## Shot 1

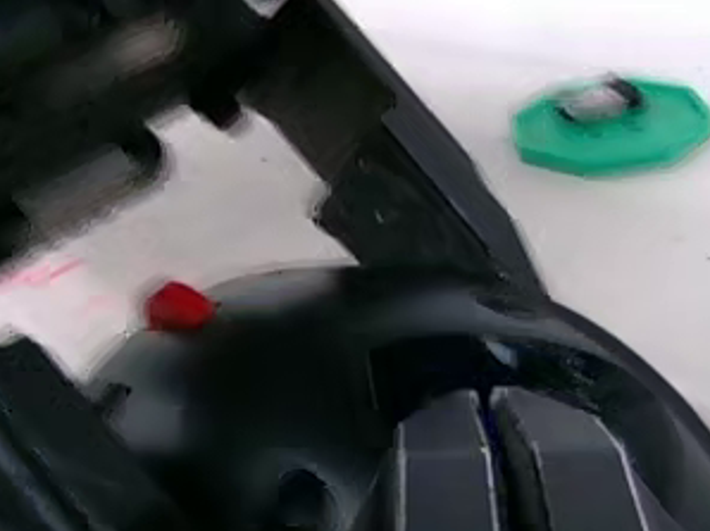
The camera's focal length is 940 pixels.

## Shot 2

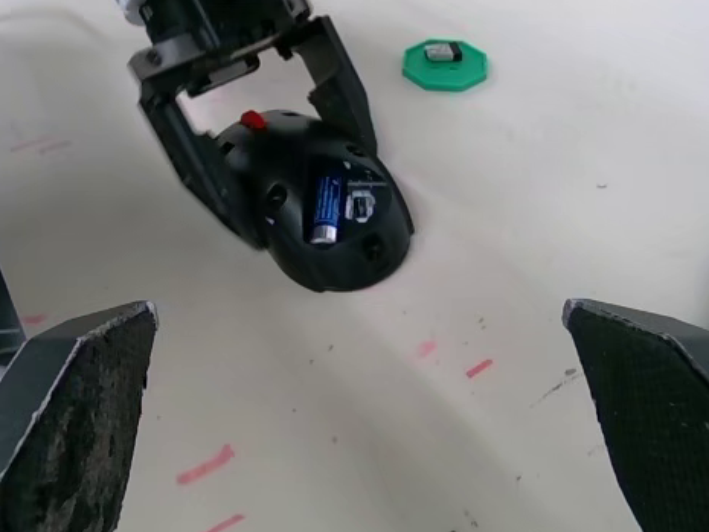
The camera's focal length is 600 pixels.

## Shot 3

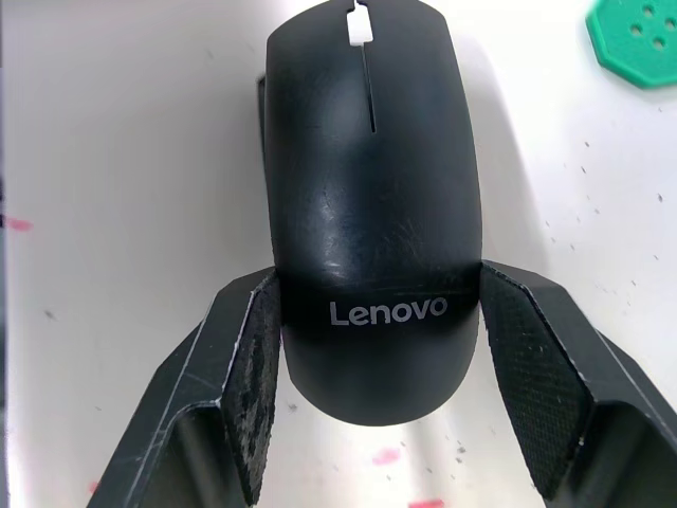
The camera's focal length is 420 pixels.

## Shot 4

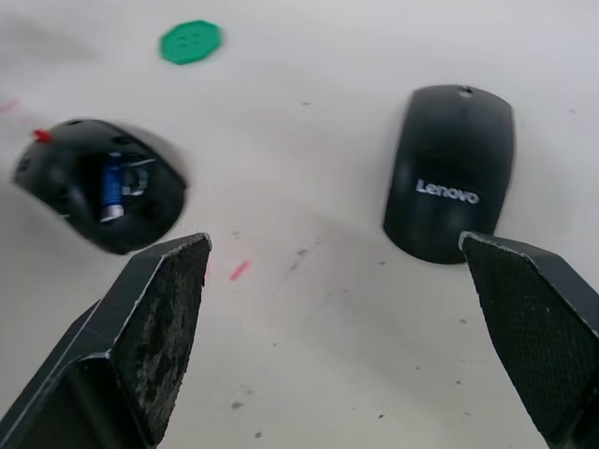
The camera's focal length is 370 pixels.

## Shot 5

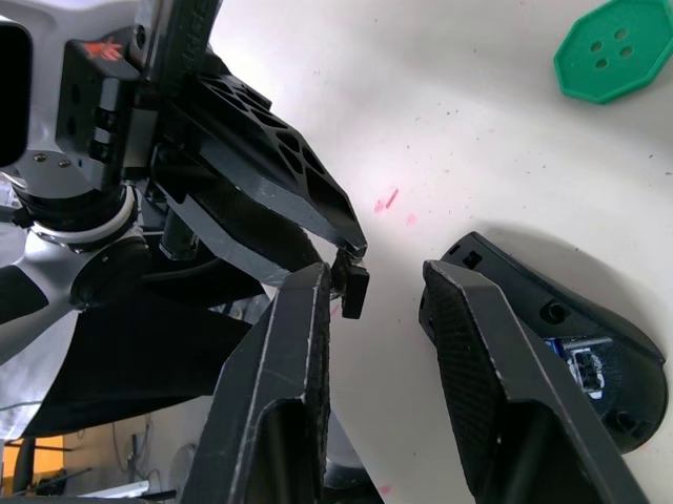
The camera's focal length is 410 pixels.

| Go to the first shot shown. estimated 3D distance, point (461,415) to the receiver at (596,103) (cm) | 16.0 |
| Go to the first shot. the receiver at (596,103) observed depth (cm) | 23.0 |
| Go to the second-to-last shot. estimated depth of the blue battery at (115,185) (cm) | 19.4 |
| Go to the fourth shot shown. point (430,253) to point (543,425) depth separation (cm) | 10.5 |
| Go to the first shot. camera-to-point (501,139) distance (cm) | 23.2 |
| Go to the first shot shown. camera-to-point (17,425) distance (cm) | 9.8 |
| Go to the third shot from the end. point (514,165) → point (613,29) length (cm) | 6.4 |
